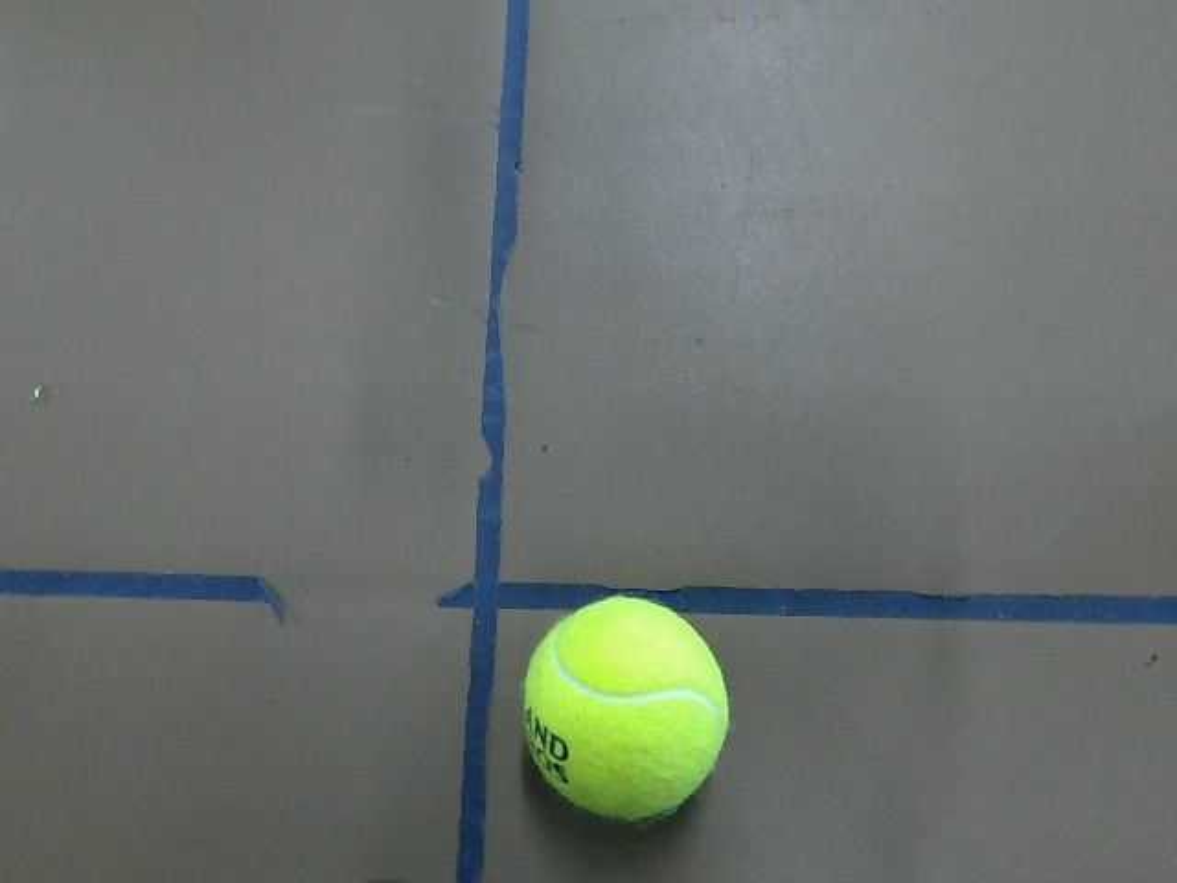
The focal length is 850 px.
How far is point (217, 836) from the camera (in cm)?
32.2
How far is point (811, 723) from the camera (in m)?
0.311
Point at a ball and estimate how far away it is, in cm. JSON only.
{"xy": [622, 688], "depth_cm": 25.7}
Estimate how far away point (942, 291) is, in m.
0.334
